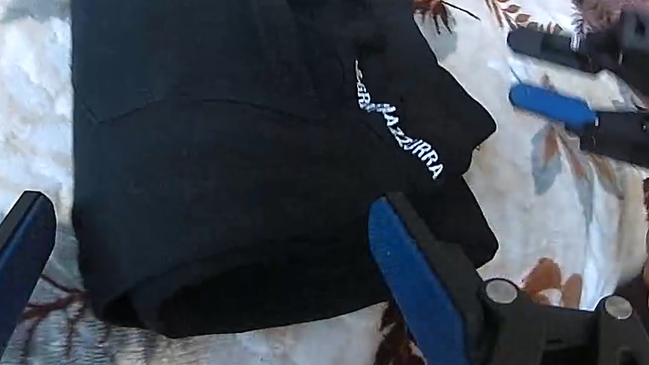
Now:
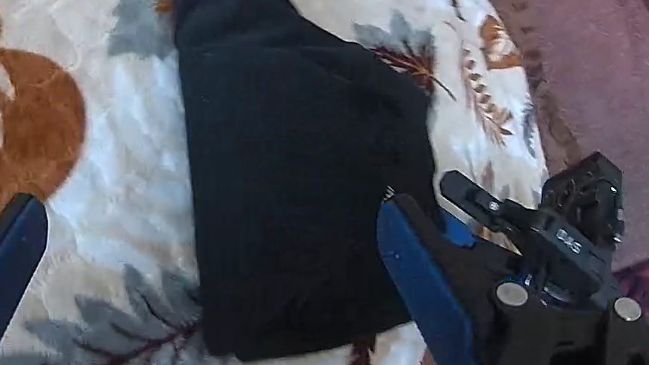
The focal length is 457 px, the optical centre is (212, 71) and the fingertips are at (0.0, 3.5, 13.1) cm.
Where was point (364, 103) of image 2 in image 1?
out of view
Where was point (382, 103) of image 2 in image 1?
out of view
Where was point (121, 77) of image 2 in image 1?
[13, 39]
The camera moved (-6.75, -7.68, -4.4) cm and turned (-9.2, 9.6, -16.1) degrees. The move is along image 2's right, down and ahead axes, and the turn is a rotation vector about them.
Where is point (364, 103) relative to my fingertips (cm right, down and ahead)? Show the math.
Same point in image 1: out of view, so can't triangulate
Estimated depth ≈ 24.8 cm
Right of the camera ≈ 8.6 cm
Down from the camera ≈ 1.8 cm
From the fingertips = (right, down, depth) − fingertips = (8.6, 1.8, 24.8) − (0.0, 3.5, 13.1) = (8.6, -1.7, 11.7) cm
Between the fingers? no
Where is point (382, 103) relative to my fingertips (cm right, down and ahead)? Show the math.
Same point in image 1: out of view, so can't triangulate
Estimated depth ≈ 25.6 cm
Right of the camera ≈ 10.1 cm
Down from the camera ≈ 1.9 cm
From the fingertips = (right, down, depth) − fingertips = (10.1, 1.9, 25.6) − (0.0, 3.5, 13.1) = (10.1, -1.6, 12.5) cm
Between the fingers? no
